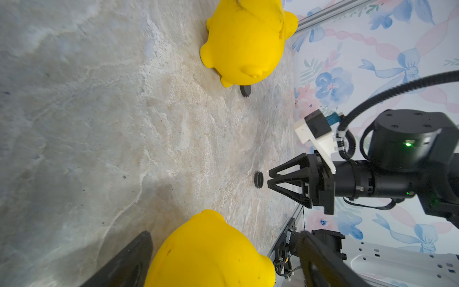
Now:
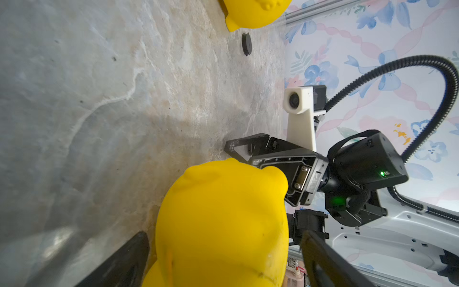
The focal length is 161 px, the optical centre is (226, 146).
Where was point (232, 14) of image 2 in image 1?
[226, 77]
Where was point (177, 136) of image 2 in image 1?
[180, 209]
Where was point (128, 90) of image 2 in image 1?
[137, 194]
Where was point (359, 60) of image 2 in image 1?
[375, 63]
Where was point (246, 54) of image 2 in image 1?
[245, 96]
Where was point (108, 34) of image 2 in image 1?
[119, 161]
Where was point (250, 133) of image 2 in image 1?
[255, 167]
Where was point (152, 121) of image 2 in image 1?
[158, 208]
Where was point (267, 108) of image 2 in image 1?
[274, 131]
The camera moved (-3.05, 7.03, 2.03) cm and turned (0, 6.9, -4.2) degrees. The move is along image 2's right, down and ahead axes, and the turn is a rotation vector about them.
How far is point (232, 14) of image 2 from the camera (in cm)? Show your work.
Same point in image 1: (226, 77)
Lens distortion: small, but non-square pixels can throw off triangulation
Depth ≈ 21.3 cm
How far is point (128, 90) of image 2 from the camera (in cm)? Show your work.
Same point in image 1: (137, 194)
Lens distortion: small
Corrected for the turn = (137, 194) rotated by (0, -6.9, 4.2) degrees = (106, 190)
Shift in y = 190 - 90 = 100 px
Pixels from centre = 190 - 146 = 44 px
Depth = (focal length · move down - pixels from centre · move ahead) / shift = (161 · 7.03 - 44 · 2.03) / 100 = (1131.83 - 89.32) / 100 = 1042.51 / 100 = 10.4 cm
